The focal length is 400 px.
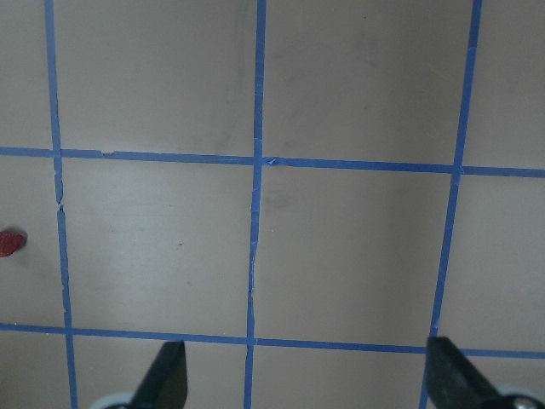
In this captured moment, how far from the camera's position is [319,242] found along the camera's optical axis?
1.619 feet

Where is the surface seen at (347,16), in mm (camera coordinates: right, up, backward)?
(83, 211, -440)

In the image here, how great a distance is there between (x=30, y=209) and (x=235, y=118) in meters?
0.283

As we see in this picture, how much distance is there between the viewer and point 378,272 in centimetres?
49.9

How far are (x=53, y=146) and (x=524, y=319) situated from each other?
24.78 inches

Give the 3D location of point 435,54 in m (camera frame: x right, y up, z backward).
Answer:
(0.183, 0.171, -0.445)

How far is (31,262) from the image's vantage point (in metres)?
0.509

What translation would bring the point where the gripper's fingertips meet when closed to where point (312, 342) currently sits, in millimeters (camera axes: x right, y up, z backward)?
(40, -122, -361)

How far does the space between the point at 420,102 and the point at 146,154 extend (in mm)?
329

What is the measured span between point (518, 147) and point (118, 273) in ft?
1.683

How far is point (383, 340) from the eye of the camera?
1.699ft

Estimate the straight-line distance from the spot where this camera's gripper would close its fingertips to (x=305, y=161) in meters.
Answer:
0.333

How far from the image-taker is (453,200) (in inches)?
18.82

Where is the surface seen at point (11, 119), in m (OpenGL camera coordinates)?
(-0.315, 0.104, -0.473)

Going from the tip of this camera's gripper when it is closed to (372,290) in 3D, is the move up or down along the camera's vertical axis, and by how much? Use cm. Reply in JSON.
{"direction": "down", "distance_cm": 5.0}

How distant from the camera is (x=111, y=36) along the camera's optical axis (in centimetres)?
45.1

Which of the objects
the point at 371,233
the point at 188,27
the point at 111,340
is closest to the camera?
the point at 188,27

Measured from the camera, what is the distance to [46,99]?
46.7cm

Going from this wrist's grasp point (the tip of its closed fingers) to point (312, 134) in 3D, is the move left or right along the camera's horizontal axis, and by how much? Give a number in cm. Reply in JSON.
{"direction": "right", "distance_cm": 3.4}

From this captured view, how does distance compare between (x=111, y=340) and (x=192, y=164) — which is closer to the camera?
(x=192, y=164)

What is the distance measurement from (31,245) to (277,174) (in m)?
0.327

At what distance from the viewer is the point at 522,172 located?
46.9 cm

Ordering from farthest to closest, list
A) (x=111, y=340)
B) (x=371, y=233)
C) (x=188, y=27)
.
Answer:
(x=111, y=340) > (x=371, y=233) > (x=188, y=27)

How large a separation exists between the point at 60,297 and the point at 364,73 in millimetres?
475

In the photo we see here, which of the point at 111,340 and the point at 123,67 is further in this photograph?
the point at 111,340

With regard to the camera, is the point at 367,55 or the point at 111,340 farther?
the point at 111,340

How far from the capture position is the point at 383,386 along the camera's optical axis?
0.531m
